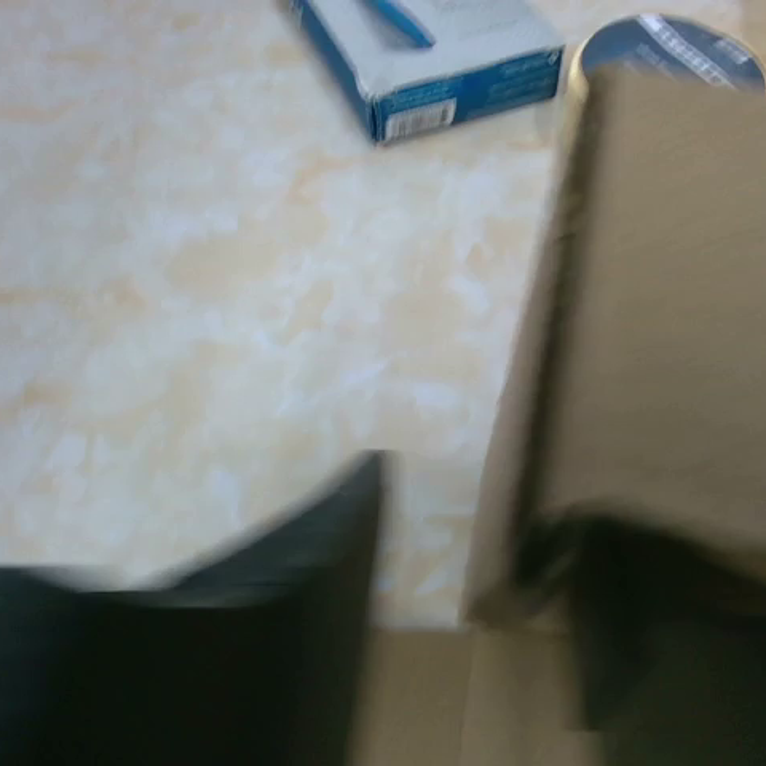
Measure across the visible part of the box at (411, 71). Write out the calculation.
Physical size ~ 12.6 cm
Opposite edges: (331, 71), (559, 71)
Size in the image = 559 - 331 = 228 px
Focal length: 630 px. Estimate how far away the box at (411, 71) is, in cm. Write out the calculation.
Depth = focal length * physical size / size in the image = 630 * 12.6 / 228 = 34.8 cm
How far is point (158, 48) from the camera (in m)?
0.379
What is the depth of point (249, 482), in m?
0.241
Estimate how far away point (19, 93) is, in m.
0.355
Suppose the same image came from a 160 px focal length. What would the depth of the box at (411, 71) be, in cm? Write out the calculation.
Depth = focal length * physical size / size in the image = 160 * 12.6 / 228 = 8.8 cm
